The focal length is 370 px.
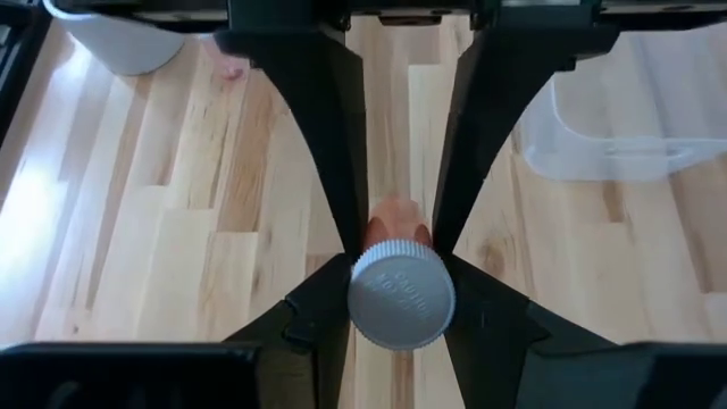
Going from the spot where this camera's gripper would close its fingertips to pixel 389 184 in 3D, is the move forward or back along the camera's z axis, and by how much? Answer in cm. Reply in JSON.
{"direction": "forward", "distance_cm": 22.1}

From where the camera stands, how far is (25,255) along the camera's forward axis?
32.9 cm

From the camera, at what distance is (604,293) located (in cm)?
28.6

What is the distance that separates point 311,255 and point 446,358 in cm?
13.5

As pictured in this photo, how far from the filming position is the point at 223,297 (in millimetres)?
305

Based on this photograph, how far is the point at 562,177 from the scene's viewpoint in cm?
31.6

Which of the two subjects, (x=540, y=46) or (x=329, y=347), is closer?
(x=329, y=347)

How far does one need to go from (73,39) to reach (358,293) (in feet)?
1.684

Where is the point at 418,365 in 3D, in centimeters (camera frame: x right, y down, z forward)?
(4.0, 11.9, 27.8)

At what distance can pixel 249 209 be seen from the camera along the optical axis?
1.086ft

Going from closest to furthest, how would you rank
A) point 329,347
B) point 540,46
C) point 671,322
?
1. point 329,347
2. point 540,46
3. point 671,322

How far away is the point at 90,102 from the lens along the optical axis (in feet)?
1.258

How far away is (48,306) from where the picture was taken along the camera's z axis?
31.2cm

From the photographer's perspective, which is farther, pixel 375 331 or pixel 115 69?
pixel 115 69

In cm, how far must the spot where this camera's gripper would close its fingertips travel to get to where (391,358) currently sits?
19.7

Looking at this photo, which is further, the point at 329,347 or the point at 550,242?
the point at 550,242

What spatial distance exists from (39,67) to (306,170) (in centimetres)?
33.6

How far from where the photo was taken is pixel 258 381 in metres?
0.035

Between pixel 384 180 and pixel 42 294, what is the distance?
0.314m

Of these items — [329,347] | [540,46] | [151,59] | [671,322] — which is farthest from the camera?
[151,59]

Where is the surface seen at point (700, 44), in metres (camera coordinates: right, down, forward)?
(0.327, -0.159, 0.356)

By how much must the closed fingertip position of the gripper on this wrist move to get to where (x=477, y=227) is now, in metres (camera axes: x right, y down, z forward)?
(0.084, -0.002, 0.201)

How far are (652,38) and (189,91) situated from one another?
47.3 centimetres

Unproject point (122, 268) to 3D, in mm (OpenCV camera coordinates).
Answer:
(-214, 54, 319)

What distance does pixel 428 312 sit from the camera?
87 mm

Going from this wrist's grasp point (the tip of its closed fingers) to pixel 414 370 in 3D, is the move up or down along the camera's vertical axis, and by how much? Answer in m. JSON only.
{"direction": "down", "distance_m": 0.104}

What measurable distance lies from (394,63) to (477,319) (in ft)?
1.128
